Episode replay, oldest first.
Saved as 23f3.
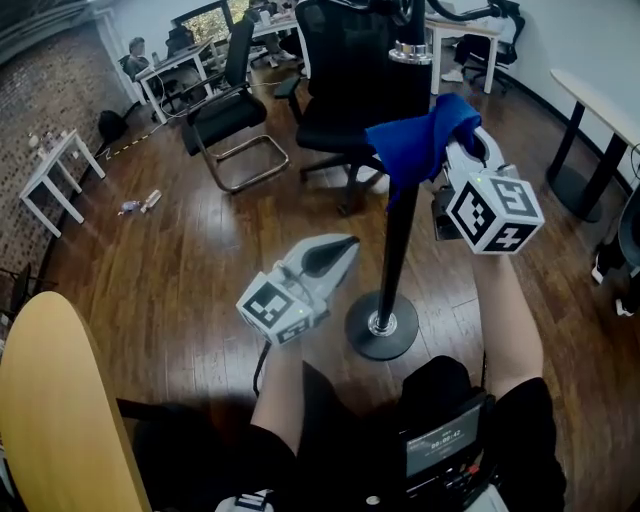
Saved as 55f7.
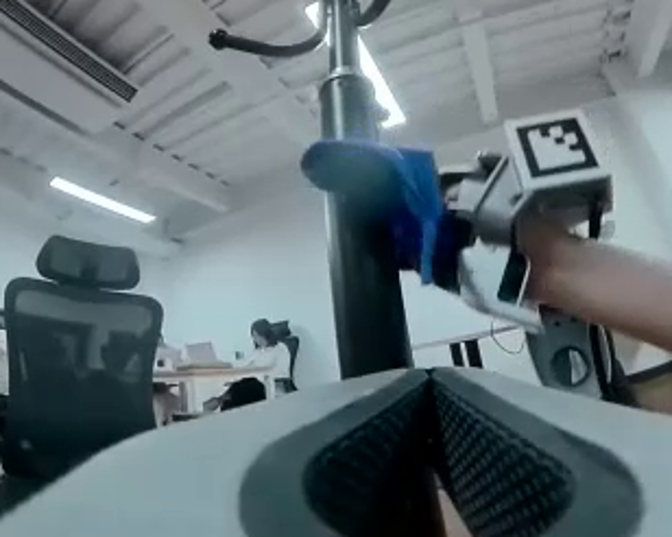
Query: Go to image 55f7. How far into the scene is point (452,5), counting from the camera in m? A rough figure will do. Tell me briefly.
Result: About 1.9 m.
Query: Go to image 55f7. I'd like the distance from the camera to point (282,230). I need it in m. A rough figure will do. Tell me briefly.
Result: 4.0 m.
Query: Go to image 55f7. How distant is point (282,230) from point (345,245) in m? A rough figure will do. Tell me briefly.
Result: Looks like 3.8 m.
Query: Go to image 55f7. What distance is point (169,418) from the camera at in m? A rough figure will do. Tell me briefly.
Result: Depth: 3.0 m.
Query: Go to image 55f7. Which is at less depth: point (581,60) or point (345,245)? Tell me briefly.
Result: It's point (345,245).
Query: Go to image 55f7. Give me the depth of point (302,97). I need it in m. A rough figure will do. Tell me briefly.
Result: Around 2.9 m.
